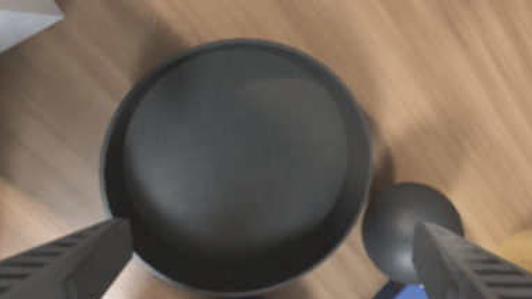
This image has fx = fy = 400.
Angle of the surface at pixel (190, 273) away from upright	10°
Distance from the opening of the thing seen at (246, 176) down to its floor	1.7 cm
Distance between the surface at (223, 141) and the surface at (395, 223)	7.5 cm
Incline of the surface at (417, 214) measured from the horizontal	51°
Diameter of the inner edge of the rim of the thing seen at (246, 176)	9.7 cm
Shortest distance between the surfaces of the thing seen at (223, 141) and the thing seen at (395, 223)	0.5 cm
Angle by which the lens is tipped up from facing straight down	19°
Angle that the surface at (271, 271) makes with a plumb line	10°
